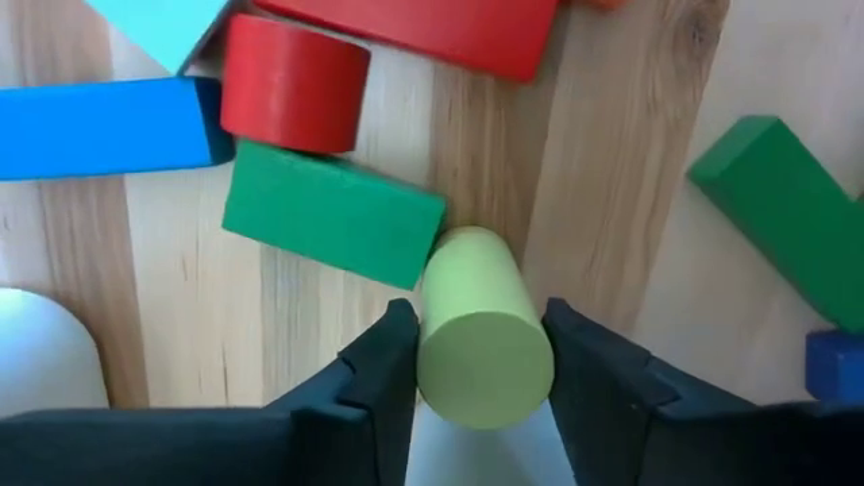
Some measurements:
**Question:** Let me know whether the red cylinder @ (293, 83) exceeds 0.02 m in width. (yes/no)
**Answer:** yes

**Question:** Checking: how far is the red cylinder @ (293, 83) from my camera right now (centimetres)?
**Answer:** 11.1 cm

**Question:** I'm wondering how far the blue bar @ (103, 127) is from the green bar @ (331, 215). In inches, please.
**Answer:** 2.6 in

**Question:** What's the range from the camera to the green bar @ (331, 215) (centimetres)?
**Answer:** 12.5 cm

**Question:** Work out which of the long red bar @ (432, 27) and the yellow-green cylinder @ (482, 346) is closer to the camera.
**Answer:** the yellow-green cylinder

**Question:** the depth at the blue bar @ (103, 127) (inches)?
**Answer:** 4.7 in

